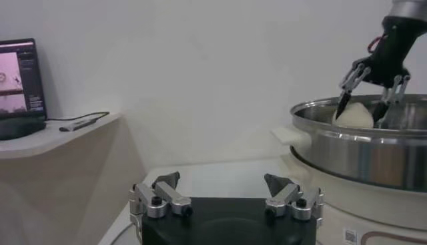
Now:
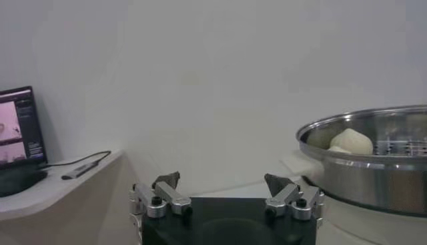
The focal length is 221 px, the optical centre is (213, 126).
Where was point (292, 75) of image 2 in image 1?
[298, 55]
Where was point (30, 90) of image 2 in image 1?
[32, 42]
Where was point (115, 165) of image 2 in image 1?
[113, 127]
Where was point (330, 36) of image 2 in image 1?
[342, 19]
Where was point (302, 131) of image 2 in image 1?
[297, 108]
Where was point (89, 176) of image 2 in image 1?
[86, 131]
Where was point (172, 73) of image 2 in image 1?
[177, 40]
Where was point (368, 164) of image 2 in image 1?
[355, 137]
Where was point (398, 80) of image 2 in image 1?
hidden
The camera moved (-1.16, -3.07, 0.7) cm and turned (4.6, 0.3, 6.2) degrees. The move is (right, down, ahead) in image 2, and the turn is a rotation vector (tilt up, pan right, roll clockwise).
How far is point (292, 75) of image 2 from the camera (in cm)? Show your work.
Same point in image 1: (298, 55)
Lens distortion: small
Corrected for the turn = (298, 55) rotated by (-4.6, -0.3, -6.2) degrees = (288, 66)
Parallax in y = 66 - 75 = -9 px, too small to triangulate
Estimated depth ≈ 66.5 cm
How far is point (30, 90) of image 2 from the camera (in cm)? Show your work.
Same point in image 1: (32, 42)
Lens distortion: small
Corrected for the turn = (32, 42) rotated by (-4.6, -0.3, -6.2) degrees = (27, 81)
Parallax in y = 81 - 90 = -9 px, too small to triangulate
Estimated depth ≈ 68.0 cm
